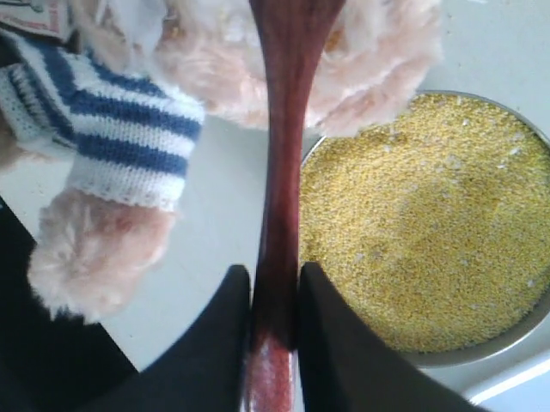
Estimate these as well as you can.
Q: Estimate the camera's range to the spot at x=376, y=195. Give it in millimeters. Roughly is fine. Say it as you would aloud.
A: two hundred thirty-nine millimetres
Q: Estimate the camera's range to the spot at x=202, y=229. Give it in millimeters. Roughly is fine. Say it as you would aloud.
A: three hundred twelve millimetres
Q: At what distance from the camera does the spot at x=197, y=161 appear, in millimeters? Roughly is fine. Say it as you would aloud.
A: three hundred five millimetres
